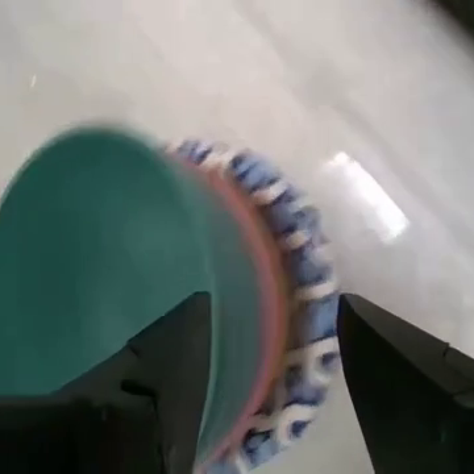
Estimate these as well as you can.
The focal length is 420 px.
### Splitting the image down the middle, would the left piece hold more or less of the green bowl located at (120,228) than the right piece?
more

### To centre the green bowl located at (120,228) in view, should the wrist camera pan right or left?
left

